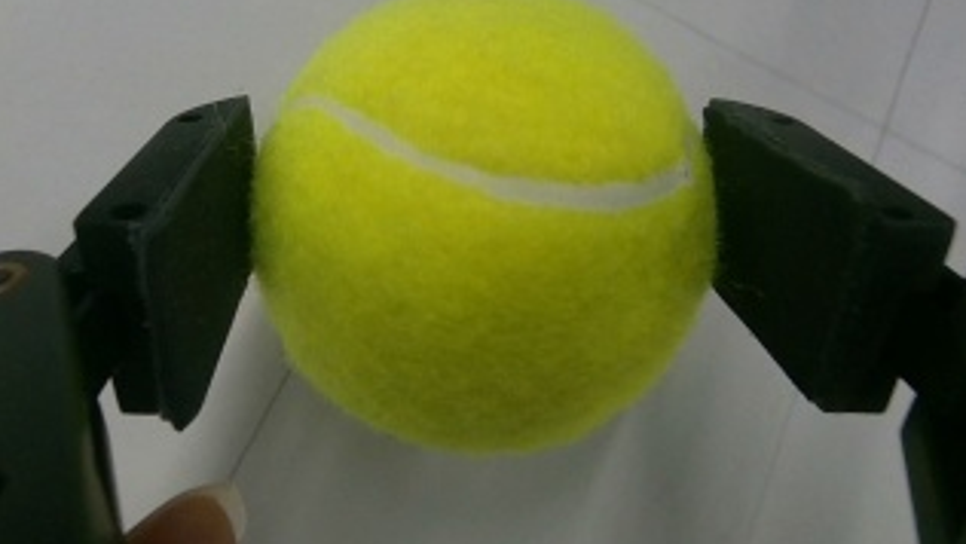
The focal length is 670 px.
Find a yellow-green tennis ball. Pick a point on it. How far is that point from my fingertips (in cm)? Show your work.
Where the fingertips would meet: pixel (463, 173), depth ≈ 10.8 cm
Yellow-green tennis ball: pixel (484, 184), depth ≈ 7.1 cm
Forward = object depth − fingertip depth = 7.1 − 10.8 = -3.7 cm
Right of the fingertips ≈ 0.1 cm
Down from the fingertips ≈ 0.3 cm
Straight-line distance = √(forward² + right² + down²) = √((-3.7)² + 0.1² + 0.3²) = 3.7 cm
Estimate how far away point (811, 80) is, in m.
0.152
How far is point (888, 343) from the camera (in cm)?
7.7
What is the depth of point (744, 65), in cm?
15.0
